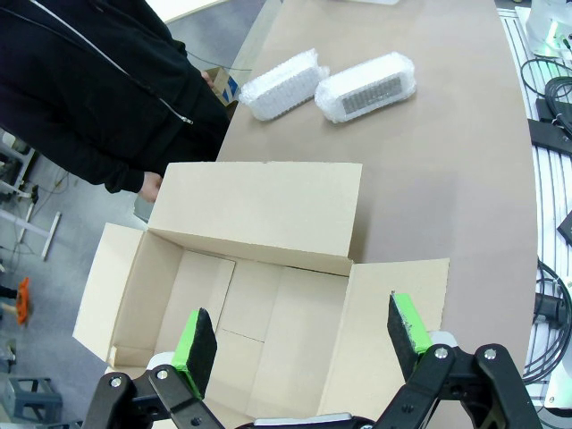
| measured distance the spot at pixel column 175, row 236 to the open cardboard box seen at column 242, row 305 | 15.6 centimeters |
| camera range to the open cardboard box seen at column 242, row 305 | 50.6 centimeters |
| greater camera distance (the spot at pixel column 208, row 47, the spot at pixel column 204, row 201) | the spot at pixel column 208, row 47 |
| the spot at pixel column 530, row 285 distance from viewpoint | 34.7 centimeters |
